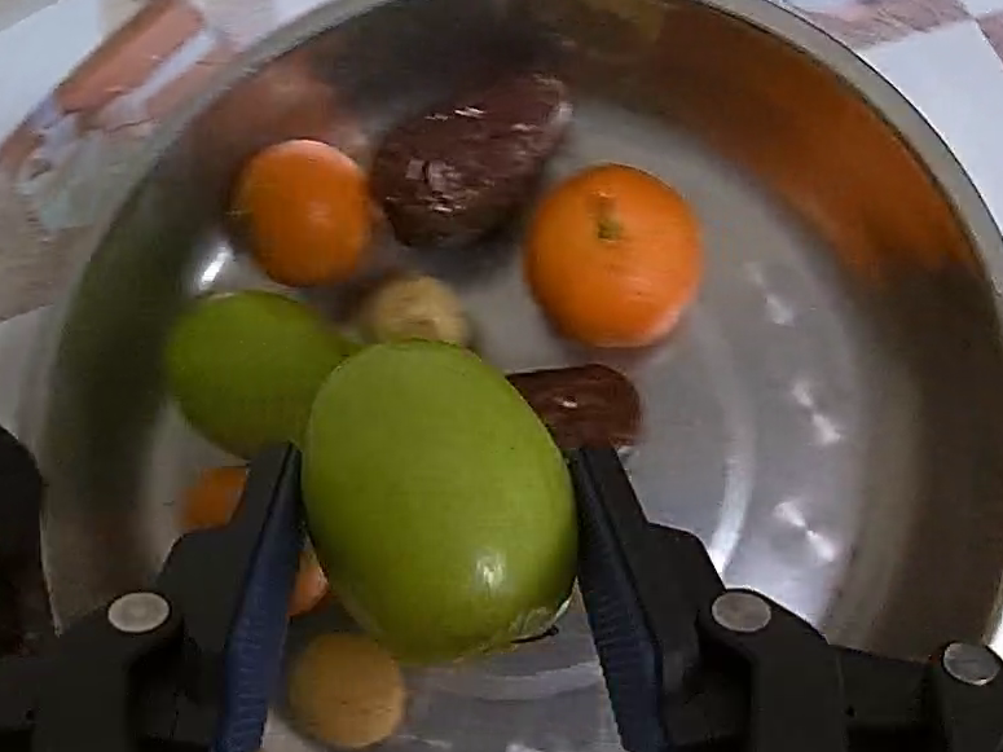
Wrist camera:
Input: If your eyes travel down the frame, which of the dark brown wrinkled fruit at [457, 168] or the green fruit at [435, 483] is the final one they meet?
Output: the green fruit
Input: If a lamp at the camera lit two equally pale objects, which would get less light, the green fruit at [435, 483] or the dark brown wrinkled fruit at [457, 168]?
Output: the dark brown wrinkled fruit
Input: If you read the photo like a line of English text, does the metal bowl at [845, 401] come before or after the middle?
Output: after
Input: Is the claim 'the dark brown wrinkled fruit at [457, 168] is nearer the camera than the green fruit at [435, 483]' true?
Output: no
